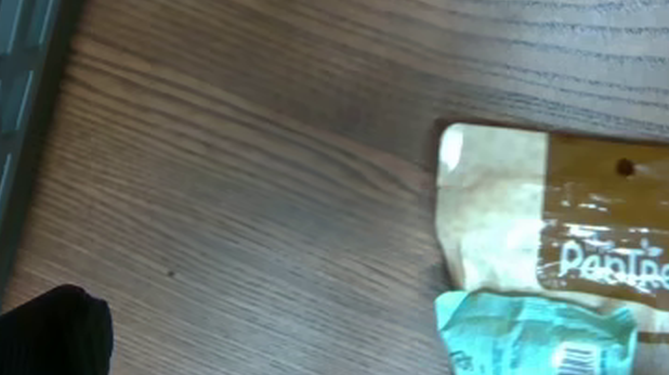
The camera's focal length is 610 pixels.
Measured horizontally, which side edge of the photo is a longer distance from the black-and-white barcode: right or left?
Left

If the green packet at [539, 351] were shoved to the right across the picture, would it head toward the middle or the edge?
The edge

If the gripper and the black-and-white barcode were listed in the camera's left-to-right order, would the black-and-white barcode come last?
Yes

